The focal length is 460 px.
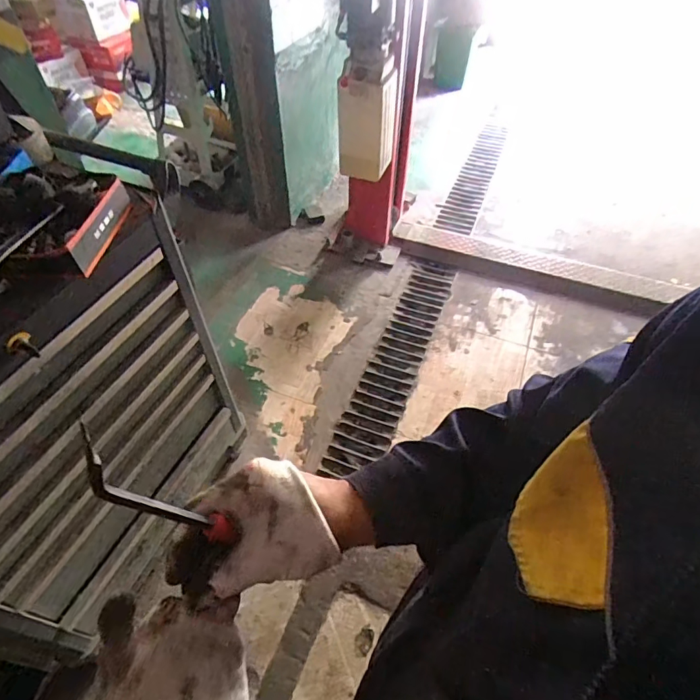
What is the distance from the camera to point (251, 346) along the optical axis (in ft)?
6.647

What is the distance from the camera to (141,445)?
3.577ft

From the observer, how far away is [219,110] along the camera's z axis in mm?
2579

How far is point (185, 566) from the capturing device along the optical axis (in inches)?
12.17

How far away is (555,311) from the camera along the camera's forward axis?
210.8cm

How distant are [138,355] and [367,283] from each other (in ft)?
4.886

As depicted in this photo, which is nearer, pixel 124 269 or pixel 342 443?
pixel 124 269

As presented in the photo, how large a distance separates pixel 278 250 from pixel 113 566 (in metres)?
1.730

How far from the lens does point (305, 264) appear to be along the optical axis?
7.877ft

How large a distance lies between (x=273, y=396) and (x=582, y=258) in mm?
1642

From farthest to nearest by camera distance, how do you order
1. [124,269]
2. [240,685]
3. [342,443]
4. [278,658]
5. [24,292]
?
[342,443]
[278,658]
[124,269]
[24,292]
[240,685]

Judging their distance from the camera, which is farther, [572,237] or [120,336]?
[572,237]

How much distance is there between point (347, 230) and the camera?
2433 millimetres

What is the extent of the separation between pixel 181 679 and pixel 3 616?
0.809m

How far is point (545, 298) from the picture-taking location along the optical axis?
2.165m

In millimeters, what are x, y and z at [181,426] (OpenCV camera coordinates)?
(-437, 198, 1197)

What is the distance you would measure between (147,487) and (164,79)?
7.298ft

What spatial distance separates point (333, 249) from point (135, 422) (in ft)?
5.388

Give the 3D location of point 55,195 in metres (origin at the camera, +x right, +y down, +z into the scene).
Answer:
(-0.489, -0.257, 0.768)

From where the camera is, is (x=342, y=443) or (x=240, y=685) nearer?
(x=240, y=685)

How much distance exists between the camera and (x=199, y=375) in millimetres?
1191

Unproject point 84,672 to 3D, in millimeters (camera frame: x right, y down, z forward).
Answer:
(-665, 807, 1158)

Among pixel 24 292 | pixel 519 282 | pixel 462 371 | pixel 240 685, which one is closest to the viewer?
pixel 240 685
